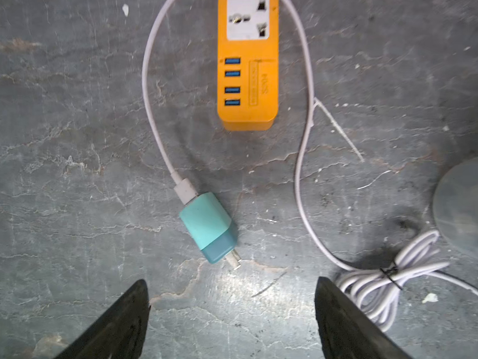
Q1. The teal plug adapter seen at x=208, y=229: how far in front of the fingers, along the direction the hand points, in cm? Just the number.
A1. 6.3

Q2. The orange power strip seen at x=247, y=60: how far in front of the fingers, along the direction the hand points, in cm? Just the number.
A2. 12.8

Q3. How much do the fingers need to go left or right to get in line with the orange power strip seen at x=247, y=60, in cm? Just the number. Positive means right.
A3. +1.3

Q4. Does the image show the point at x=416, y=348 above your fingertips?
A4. no

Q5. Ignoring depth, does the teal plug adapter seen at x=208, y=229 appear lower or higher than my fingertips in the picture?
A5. higher

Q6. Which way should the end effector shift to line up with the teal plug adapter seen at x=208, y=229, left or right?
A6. left

